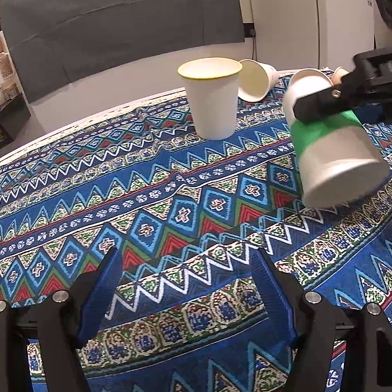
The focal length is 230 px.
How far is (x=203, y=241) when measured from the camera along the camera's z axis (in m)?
0.172

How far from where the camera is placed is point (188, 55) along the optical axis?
0.978 meters

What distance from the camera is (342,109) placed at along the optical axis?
116 mm

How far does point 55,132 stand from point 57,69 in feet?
2.144

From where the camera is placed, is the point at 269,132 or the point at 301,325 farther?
the point at 269,132

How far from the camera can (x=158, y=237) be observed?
0.183 metres

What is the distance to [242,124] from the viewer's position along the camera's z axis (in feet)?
0.995

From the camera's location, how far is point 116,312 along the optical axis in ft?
0.446

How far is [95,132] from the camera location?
354 mm

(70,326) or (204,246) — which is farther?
(204,246)

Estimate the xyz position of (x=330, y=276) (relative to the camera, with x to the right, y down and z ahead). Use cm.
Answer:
(9.6, 5.7, 13.6)

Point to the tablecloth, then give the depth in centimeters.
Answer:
[149, 211], 20.4 centimeters

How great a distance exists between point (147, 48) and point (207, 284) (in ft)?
3.497

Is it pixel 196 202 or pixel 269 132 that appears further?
pixel 269 132

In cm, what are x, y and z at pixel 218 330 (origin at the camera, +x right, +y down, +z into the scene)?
(1.4, 8.2, 12.3)

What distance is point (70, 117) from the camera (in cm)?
94.6

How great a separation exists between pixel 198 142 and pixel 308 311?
0.244 m

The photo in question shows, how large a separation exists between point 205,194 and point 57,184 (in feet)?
0.634
